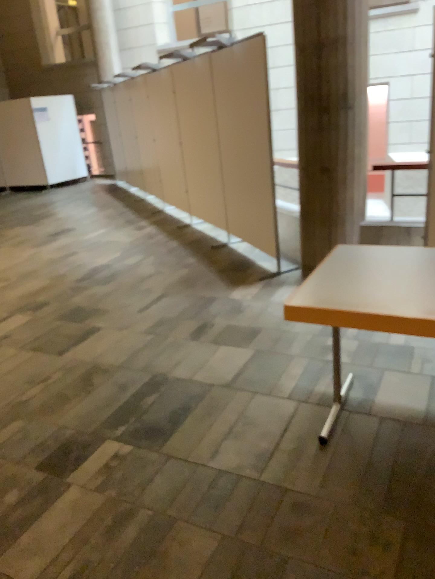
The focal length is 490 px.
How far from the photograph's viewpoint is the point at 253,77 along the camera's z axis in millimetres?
4074

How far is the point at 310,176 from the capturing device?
12.7 ft

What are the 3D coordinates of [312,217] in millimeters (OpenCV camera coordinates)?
(767, -576, 3973)

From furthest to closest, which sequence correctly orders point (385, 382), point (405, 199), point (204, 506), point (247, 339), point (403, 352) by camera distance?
point (405, 199) > point (247, 339) > point (403, 352) > point (385, 382) > point (204, 506)

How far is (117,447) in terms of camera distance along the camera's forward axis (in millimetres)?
2344

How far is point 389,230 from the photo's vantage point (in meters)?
3.96

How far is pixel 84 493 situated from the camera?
209 cm

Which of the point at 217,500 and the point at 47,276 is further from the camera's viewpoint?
the point at 47,276

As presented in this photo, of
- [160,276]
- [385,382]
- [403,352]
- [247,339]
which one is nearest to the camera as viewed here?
[385,382]

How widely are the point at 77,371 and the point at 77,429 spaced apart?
0.64m

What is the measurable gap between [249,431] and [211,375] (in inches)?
23.3

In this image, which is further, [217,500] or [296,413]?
[296,413]

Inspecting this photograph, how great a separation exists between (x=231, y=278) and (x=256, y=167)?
1.03 metres

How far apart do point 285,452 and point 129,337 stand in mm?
1645

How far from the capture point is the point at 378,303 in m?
1.85

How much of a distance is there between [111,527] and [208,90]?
4257mm

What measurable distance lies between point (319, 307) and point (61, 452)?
143 cm

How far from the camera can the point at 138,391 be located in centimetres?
280

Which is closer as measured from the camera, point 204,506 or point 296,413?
point 204,506

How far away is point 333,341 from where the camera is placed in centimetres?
244

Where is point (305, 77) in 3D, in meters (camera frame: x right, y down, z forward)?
(0.64, -1.55, 3.58)

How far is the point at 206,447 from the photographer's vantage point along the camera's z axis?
2.29m

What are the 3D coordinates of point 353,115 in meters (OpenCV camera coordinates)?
(0.98, -1.26, 3.56)
